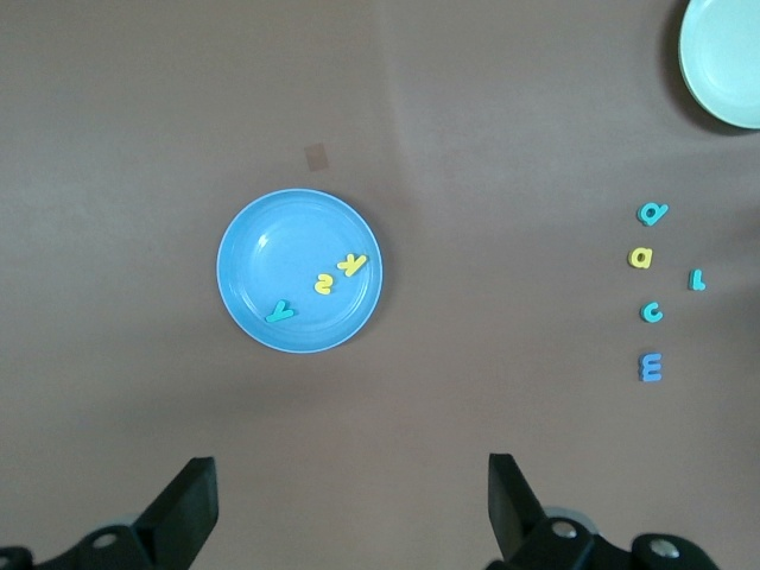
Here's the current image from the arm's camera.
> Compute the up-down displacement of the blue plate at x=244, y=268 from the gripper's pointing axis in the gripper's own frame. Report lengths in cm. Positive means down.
-5.3
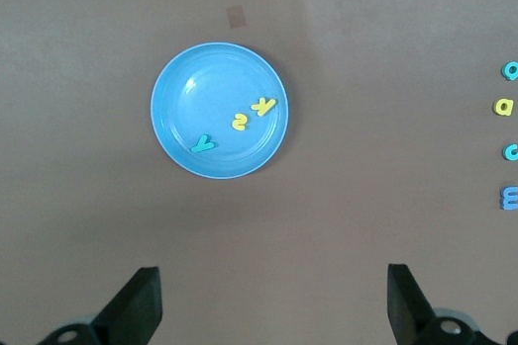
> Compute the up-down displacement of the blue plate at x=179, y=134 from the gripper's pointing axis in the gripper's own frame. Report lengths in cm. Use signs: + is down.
-1.6
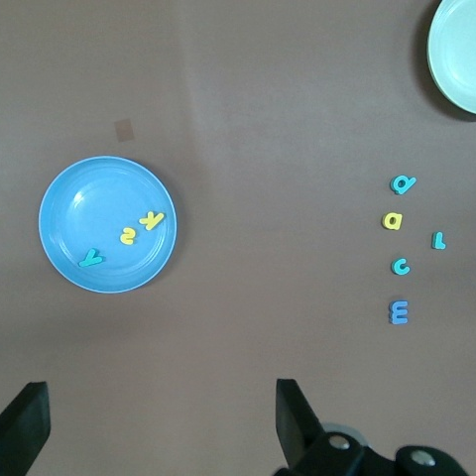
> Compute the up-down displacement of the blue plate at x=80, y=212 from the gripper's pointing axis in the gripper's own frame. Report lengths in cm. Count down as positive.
-7.0
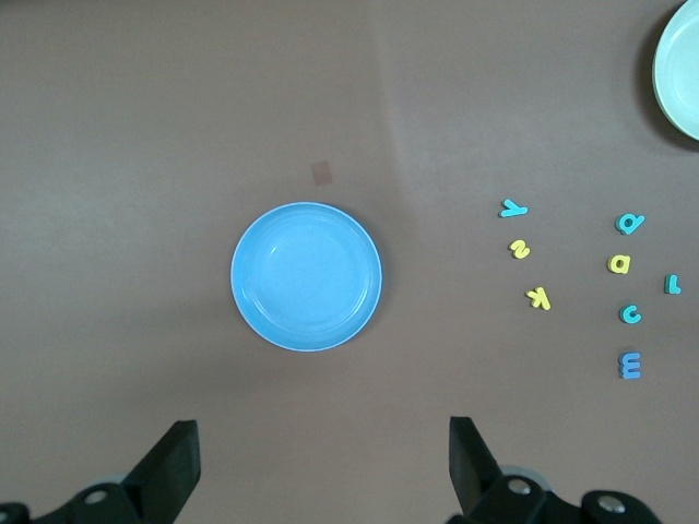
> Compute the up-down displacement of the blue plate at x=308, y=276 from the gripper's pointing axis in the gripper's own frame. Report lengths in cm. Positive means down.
-1.3
